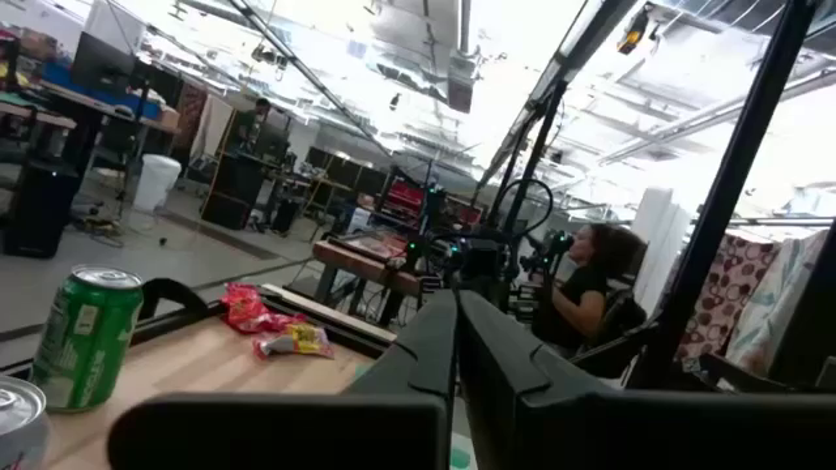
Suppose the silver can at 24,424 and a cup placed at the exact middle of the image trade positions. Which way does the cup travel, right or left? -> Left
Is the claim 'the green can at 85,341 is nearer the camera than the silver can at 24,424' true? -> No
